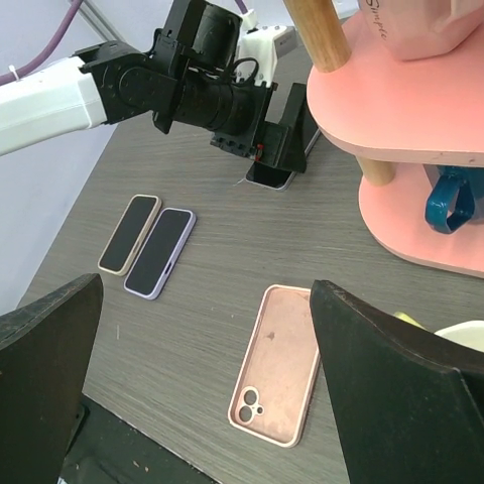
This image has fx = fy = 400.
Operator: The blue mug at (477, 196), left of the hand or right of it?
Robot: Right
Operator: What's the approach-axis offset to the blue mug at (477, 196) from the fingertips in millimetres?
Robot: 144mm
